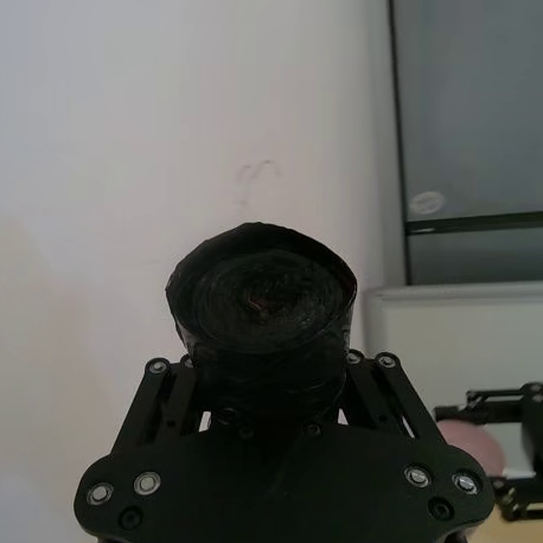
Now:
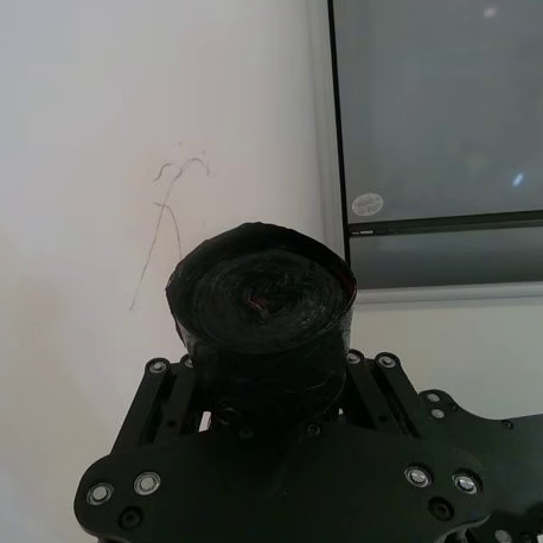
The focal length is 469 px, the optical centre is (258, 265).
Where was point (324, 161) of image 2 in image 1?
[384, 161]
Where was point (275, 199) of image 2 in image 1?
[338, 198]
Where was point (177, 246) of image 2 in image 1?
hidden
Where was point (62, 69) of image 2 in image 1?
[166, 90]
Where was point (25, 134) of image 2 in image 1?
[140, 145]
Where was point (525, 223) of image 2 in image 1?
out of view
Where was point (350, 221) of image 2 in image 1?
[409, 219]
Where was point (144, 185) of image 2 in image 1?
[227, 186]
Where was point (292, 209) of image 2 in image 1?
[353, 207]
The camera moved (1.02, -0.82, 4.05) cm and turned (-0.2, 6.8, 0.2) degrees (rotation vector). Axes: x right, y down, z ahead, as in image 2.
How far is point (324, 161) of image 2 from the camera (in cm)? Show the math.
Same point in image 1: (384, 161)
Lens distortion: small
Without the rotation = (384, 161) rotated by (0.2, -6.8, -0.2) degrees = (326, 161)
Shift in x = 326 − 324 = 2 px, too small to triangulate
Depth ≈ 90.2 cm
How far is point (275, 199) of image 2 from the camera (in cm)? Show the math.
Same point in image 1: (338, 198)
Lens distortion: small
Without the rotation = (338, 198) rotated by (0.2, -6.8, -0.2) degrees = (281, 197)
Shift in x = 281 − 275 = 6 px, too small to triangulate
Depth ≈ 62.1 cm
